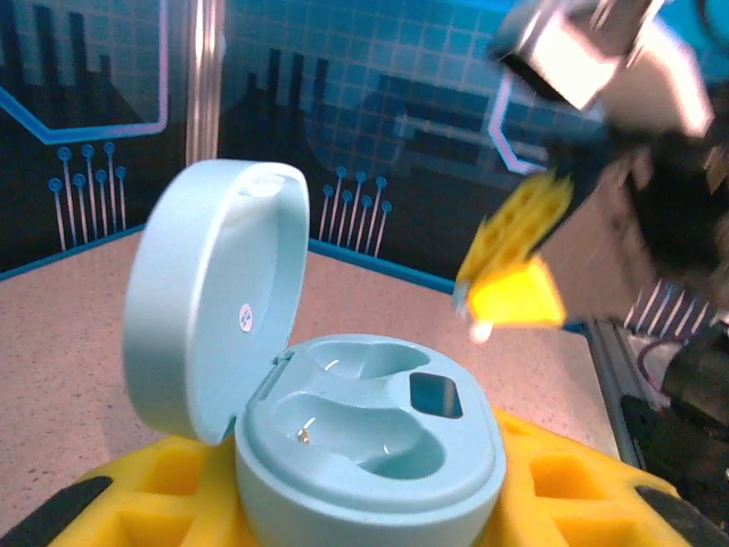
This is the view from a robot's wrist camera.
Answer this for the image: the open pale teal charging case at [370, 427] closer to the camera than point [212, 22]?
yes
how far between point [212, 22] and the open pale teal charging case at [370, 427]
(Unit: inches)
The 3D distance between point [212, 22] and the open pale teal charging case at [370, 427] comes to 32.6 in.
Point [220, 451] nearer to the lens than point [464, 221]?
yes
How far away does point [423, 446] sit from the point where this was shot (inches)?
The estimated depth of point [423, 446] from the camera is 2.5 in.
